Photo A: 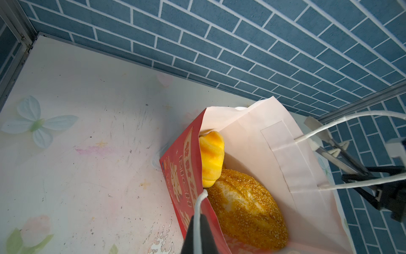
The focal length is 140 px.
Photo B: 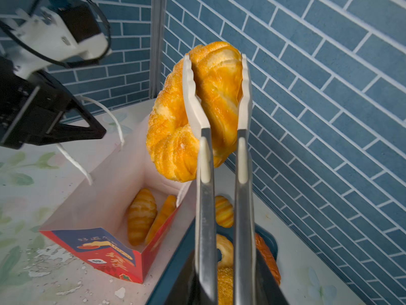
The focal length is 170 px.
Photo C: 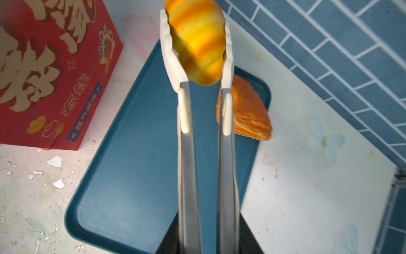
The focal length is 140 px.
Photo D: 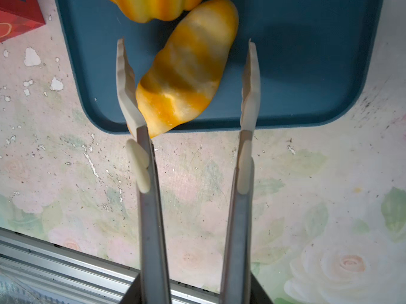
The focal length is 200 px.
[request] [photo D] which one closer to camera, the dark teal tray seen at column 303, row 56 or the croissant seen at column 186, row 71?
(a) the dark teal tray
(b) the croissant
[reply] (b) the croissant
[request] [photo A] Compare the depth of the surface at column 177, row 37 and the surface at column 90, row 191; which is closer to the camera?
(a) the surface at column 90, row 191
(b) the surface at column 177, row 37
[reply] (a) the surface at column 90, row 191
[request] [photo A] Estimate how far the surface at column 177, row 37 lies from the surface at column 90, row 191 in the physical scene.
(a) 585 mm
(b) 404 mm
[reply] (b) 404 mm
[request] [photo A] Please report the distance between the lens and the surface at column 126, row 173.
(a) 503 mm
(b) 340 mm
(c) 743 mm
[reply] (b) 340 mm
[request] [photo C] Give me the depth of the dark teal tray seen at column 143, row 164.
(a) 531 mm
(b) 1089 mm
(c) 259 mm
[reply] (c) 259 mm
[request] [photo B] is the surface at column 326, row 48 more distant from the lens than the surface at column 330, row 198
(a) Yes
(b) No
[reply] (b) No
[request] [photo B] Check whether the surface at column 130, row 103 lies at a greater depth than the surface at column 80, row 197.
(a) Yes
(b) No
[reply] (a) Yes
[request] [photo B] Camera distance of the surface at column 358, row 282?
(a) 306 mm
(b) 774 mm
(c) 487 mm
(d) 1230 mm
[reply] (c) 487 mm
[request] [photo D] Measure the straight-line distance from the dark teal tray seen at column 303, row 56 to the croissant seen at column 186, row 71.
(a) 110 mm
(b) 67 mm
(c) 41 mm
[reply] (a) 110 mm
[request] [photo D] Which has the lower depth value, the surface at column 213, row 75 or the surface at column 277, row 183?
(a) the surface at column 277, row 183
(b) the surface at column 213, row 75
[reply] (b) the surface at column 213, row 75
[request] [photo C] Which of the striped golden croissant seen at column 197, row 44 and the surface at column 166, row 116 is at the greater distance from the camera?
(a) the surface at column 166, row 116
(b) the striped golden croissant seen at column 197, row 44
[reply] (a) the surface at column 166, row 116
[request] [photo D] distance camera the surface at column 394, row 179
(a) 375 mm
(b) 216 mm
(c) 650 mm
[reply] (b) 216 mm
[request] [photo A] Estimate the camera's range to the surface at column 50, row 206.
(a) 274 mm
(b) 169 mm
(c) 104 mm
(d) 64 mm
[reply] (a) 274 mm
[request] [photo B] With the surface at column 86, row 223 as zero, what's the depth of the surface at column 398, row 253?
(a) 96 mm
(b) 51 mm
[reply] (a) 96 mm
